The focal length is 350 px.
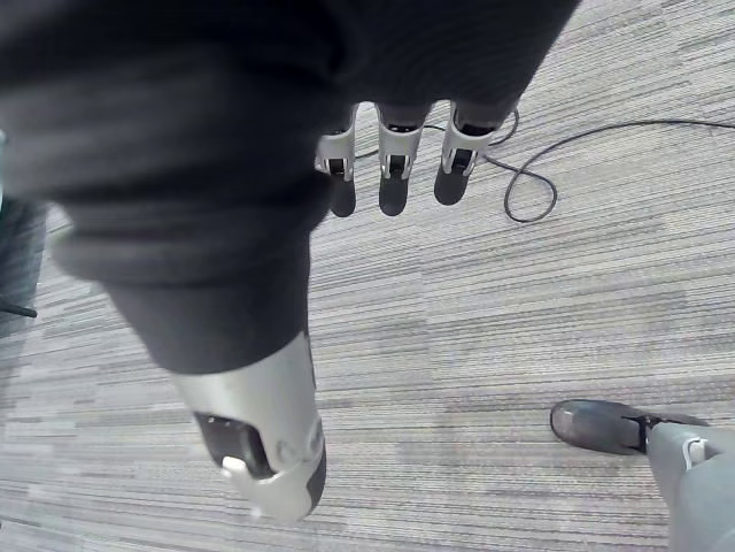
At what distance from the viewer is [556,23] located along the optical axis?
65 millimetres

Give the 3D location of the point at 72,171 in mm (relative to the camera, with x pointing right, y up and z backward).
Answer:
(-36, 15, -44)

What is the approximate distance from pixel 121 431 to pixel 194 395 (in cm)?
121.1

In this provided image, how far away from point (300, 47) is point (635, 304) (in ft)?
2.100

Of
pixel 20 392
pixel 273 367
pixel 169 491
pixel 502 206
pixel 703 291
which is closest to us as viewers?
pixel 273 367

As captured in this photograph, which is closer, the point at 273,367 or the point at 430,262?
the point at 273,367

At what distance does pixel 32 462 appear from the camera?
120.1cm

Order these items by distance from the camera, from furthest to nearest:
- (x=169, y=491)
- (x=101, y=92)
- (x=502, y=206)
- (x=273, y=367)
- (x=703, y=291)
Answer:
1. (x=169, y=491)
2. (x=502, y=206)
3. (x=703, y=291)
4. (x=273, y=367)
5. (x=101, y=92)

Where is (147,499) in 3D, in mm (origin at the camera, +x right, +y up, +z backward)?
(-531, -531, -876)

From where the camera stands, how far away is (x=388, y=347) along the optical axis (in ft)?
2.207

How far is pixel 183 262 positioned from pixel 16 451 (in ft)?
6.072

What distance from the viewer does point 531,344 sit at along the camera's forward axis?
22.29 inches

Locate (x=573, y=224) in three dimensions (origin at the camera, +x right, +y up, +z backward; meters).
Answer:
(0.361, 0.108, -0.582)

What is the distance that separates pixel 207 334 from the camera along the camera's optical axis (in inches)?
2.29

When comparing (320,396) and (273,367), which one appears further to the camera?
(320,396)

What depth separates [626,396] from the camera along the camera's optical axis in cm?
50.0

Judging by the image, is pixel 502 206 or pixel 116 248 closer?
pixel 116 248

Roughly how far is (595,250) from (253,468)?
0.640 metres

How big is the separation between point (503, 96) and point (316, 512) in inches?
29.55

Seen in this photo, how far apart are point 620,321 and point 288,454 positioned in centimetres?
60.6

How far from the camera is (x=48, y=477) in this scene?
3.696ft

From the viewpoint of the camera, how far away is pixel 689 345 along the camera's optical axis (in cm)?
48.1

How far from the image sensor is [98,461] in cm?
101.9
